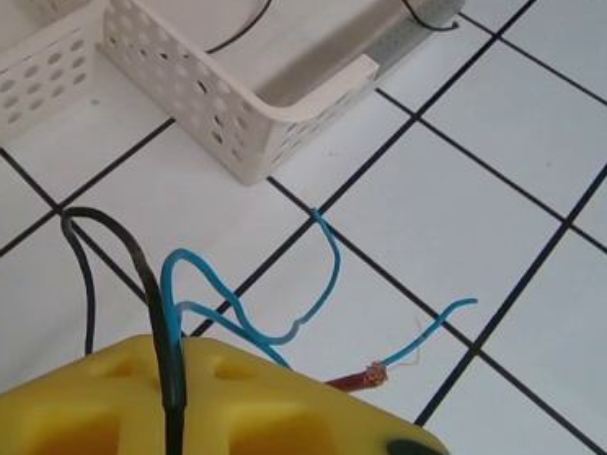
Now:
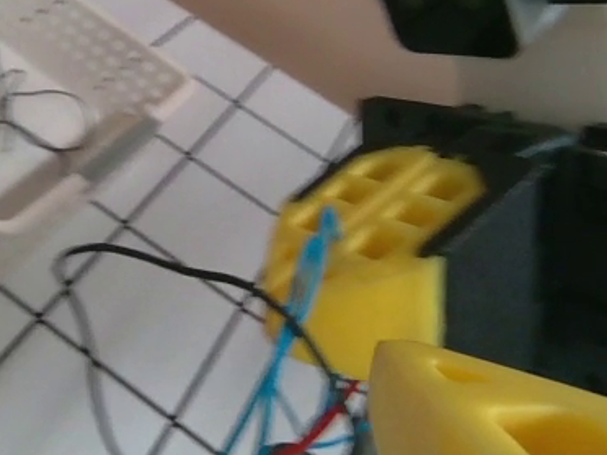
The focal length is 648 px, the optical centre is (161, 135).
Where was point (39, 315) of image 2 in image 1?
[316, 213]
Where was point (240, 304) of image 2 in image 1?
[564, 219]
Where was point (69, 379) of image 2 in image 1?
[349, 285]
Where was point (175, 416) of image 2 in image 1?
[475, 342]
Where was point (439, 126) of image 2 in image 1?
moved
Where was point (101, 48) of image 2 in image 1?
out of view
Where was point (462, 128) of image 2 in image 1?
moved
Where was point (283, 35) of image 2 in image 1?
out of view
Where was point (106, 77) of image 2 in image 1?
out of view
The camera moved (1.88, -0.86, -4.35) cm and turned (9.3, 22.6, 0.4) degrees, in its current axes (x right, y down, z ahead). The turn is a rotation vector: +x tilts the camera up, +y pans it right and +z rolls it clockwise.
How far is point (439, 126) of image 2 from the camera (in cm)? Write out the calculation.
Match in image 1: it moved, so can't triangulate
Depth by eye ≈ 18.9 cm
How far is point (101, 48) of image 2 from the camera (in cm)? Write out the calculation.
Match in image 1: out of view, so can't triangulate
Depth by eye ≈ 50.7 cm
